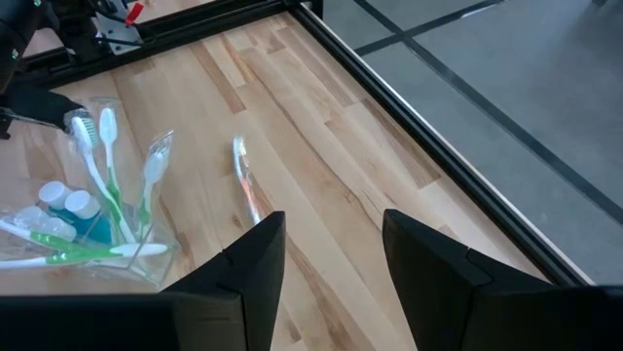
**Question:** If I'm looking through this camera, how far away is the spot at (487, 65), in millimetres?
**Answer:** 1828 mm

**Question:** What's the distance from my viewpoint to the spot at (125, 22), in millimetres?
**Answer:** 540 mm

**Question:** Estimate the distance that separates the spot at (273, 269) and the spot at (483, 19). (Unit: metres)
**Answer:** 2.509 m

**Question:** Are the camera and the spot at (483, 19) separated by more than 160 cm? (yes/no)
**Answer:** Yes

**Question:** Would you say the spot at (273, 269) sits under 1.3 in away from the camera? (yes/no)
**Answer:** No

